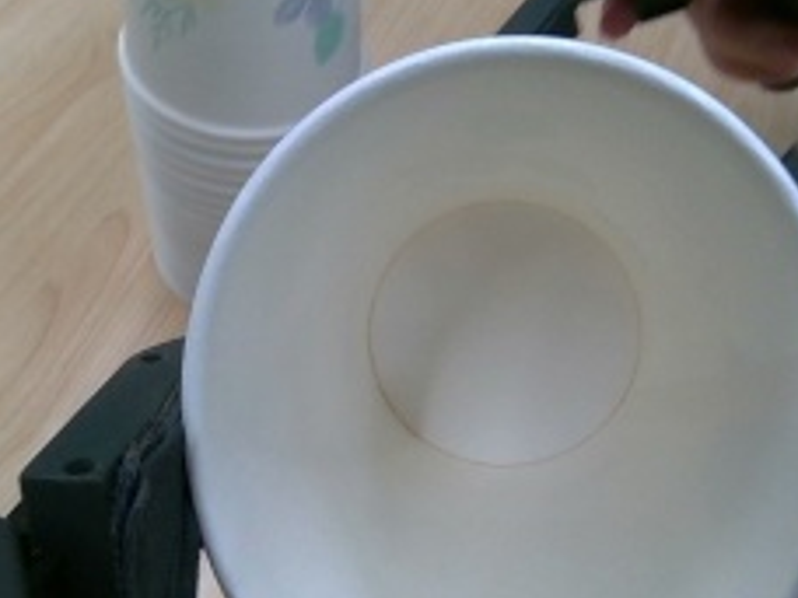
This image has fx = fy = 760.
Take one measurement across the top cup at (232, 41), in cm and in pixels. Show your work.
Physical span ≈ 6.2 cm
Edge pixels: (127, 41), (358, 41)
Apparent span = 358 - 127 = 231 px
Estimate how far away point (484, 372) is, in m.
0.122
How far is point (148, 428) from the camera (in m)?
0.077
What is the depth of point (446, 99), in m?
0.083
